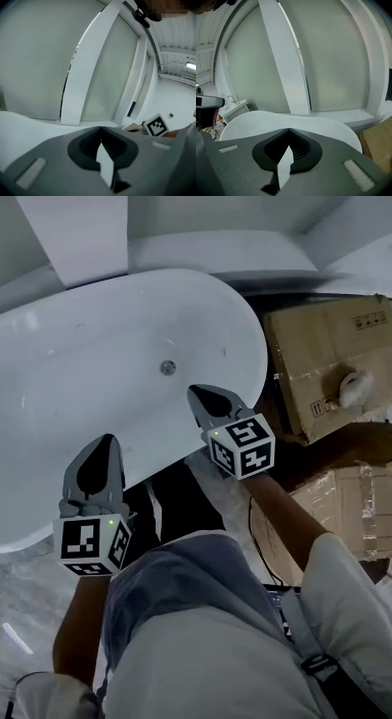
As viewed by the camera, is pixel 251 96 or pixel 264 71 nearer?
pixel 264 71

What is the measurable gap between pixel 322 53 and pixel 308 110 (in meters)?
0.62

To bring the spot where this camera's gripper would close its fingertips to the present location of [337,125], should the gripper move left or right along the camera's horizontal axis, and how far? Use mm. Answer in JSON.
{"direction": "right", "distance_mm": 418}

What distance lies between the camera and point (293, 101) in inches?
23.61

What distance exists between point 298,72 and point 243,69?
108.9cm

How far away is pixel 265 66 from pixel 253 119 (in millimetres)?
799

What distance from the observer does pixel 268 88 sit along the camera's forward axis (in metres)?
0.82

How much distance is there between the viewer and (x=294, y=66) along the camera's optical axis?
45.8cm

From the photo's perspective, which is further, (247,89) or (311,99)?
(247,89)

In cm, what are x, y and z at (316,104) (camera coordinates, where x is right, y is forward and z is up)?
(29.6, 72.4, -8.1)

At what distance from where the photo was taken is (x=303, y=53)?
52.6 centimetres

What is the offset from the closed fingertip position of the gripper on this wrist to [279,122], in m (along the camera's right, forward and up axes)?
(-0.174, 0.594, -0.268)

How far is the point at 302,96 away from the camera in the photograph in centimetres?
54.9

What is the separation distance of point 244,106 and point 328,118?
1281mm

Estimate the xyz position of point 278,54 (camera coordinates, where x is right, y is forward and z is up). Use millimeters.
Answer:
(-139, 443, 395)

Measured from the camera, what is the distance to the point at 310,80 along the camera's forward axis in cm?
62.9

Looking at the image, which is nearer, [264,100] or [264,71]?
[264,71]

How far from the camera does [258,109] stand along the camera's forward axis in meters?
1.10

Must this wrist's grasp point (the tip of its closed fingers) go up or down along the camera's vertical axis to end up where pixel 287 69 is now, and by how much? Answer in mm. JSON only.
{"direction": "up", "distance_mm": 312}

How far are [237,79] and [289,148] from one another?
166.7 cm

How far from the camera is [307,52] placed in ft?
1.69

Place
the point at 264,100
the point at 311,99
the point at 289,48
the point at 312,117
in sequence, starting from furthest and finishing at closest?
the point at 264,100, the point at 311,99, the point at 312,117, the point at 289,48

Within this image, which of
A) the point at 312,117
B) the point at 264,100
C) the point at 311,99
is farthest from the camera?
the point at 264,100

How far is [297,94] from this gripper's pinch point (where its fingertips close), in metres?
0.46

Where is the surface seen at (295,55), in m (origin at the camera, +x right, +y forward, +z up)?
(0.013, 0.418, 0.351)

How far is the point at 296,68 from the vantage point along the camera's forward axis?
461 mm

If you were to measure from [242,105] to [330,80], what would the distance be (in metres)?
1.35
